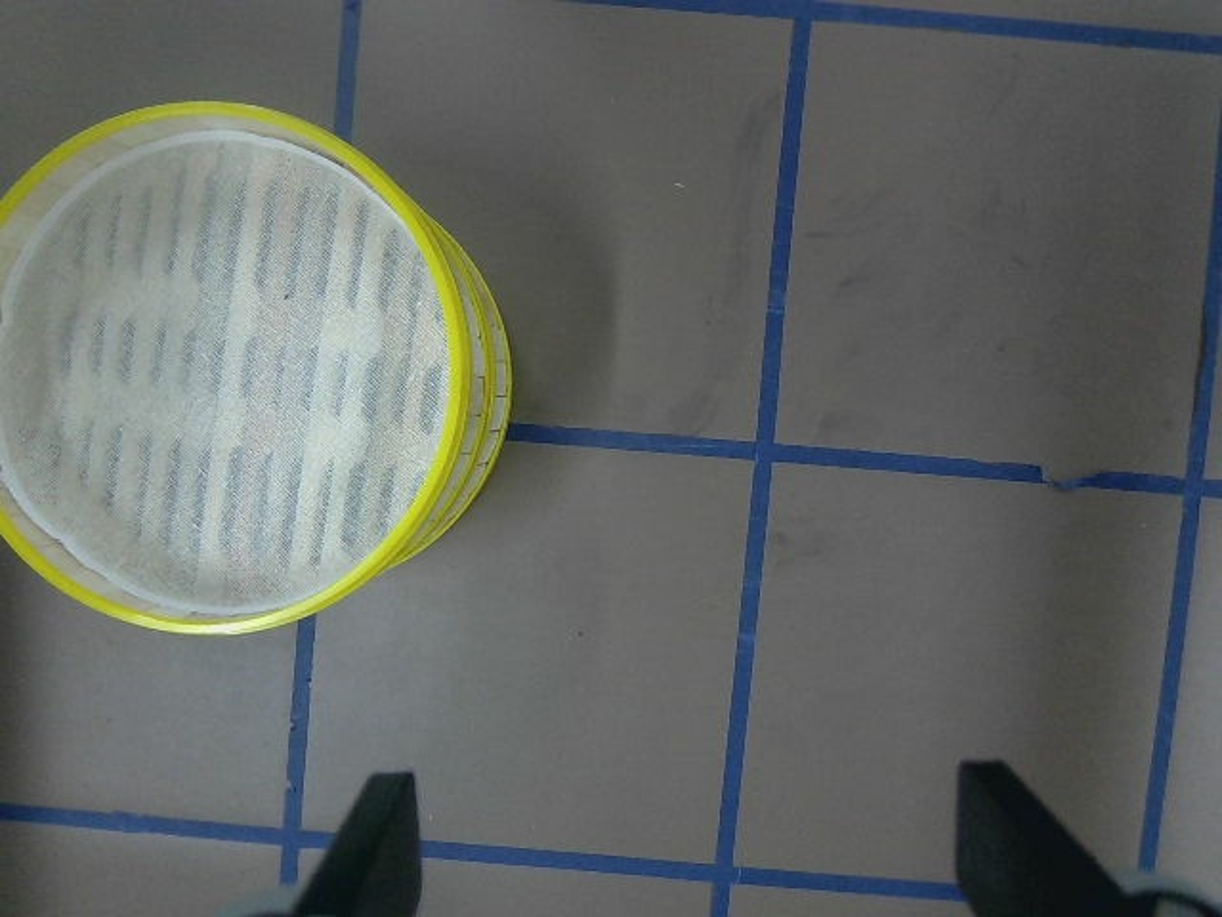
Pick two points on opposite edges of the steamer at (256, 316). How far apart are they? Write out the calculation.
Actual size ≈ 21.4 cm
Endpoints: (256, 107), (256, 631)
Apparent size = 631 − 107 = 524 px
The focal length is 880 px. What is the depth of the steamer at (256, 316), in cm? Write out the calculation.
Distance from the camera = focal length × actual size / apparent size = 880 × 21.4 / 524 = 35.9 cm
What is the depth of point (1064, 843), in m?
0.118
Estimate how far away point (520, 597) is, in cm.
48.9
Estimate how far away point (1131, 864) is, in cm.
49.7
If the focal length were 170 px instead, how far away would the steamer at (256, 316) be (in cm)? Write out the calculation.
Distance from the camera = focal length × actual size / apparent size = 170 × 21.4 / 524 = 6.9 cm
